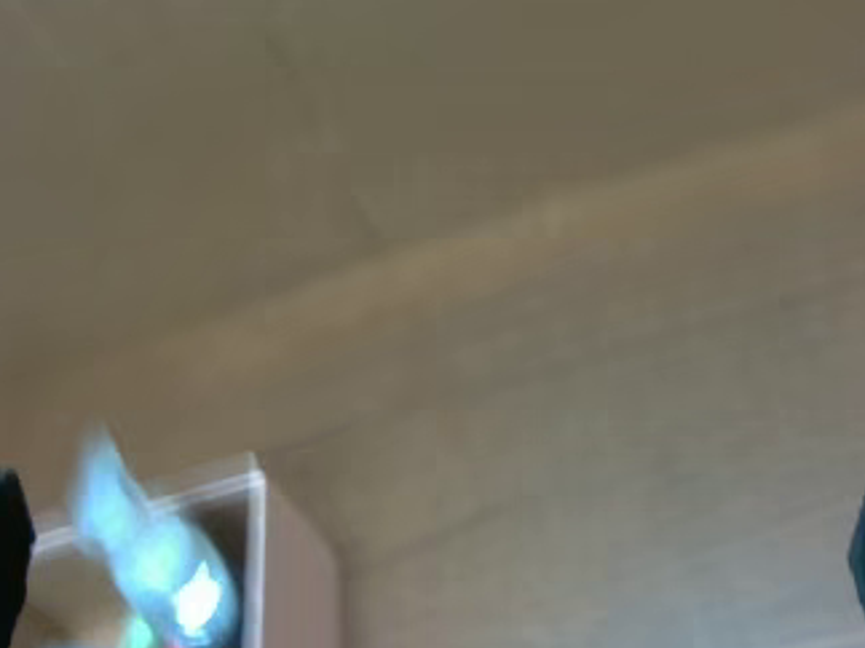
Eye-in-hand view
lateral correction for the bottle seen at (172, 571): left
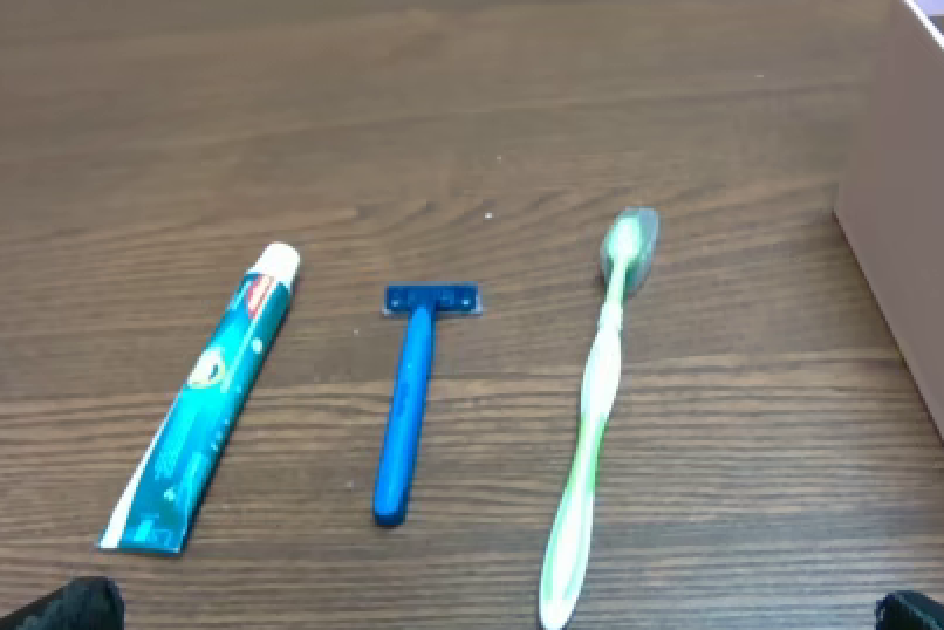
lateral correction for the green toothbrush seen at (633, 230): right
